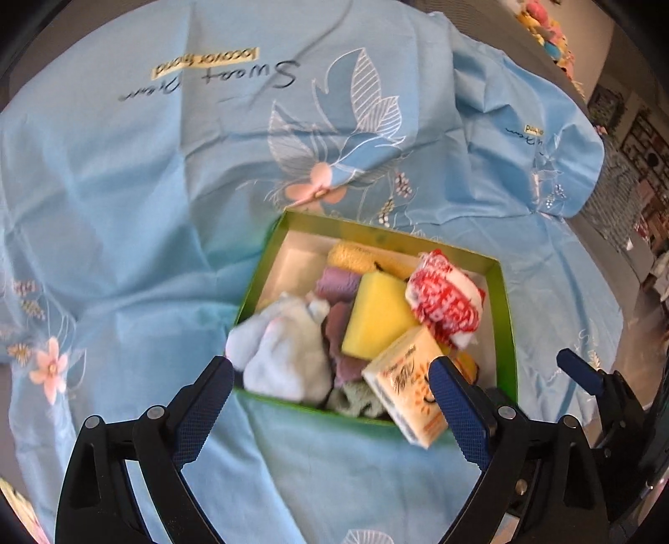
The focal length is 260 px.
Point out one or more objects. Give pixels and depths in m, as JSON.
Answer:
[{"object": "light blue flowered cloth", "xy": [167, 188], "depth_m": 0.190}, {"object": "yellow sponge", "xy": [376, 309], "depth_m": 0.179}, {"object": "green-rimmed box", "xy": [506, 317], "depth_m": 0.238}]

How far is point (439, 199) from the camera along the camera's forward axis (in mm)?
413

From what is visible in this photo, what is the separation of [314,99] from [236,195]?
0.122 m

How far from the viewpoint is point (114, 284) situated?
240 mm

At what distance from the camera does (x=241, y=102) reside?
0.589ft

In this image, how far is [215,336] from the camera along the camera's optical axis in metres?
0.270

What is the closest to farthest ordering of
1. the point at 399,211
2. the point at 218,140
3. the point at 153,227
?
the point at 218,140 → the point at 153,227 → the point at 399,211

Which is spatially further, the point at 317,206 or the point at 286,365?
the point at 317,206

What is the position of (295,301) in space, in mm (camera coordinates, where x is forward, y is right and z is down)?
(199, -28, 12)

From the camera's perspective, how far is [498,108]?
280 mm

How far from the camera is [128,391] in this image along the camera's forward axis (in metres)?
0.217

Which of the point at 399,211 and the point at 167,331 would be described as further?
the point at 399,211

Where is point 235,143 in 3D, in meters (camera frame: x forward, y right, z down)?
(0.197, -0.088, -0.130)

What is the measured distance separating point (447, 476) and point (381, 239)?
0.282m

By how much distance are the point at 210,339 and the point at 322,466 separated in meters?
0.183

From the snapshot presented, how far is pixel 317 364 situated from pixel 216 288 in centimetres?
17.7

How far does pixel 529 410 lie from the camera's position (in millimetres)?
252

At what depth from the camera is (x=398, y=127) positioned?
23.4 cm
